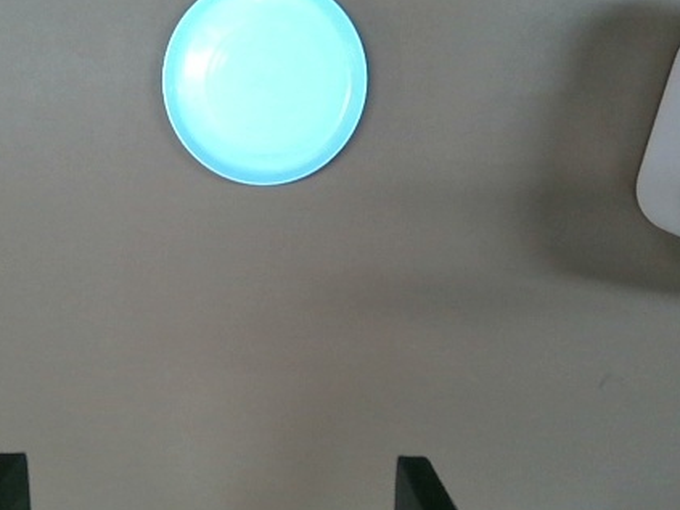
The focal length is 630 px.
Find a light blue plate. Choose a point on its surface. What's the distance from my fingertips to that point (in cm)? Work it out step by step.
Where the fingertips would meet: pixel (211, 490), depth ~ 16.4 cm
Light blue plate: pixel (266, 66), depth ~ 57.0 cm
Ahead = object depth - fingertip depth = 57.0 - 16.4 = 40.6 cm
Right of the fingertips ~ 2.4 cm
Down from the fingertips ~ -23.4 cm
Total distance = sqrt(ahead**2 + right**2 + down**2) = sqrt(40.6**2 + 2.4**2 + (-23.4)**2) = 46.9 cm
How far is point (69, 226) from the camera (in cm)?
62.3
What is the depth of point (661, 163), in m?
0.529
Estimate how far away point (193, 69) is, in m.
0.572
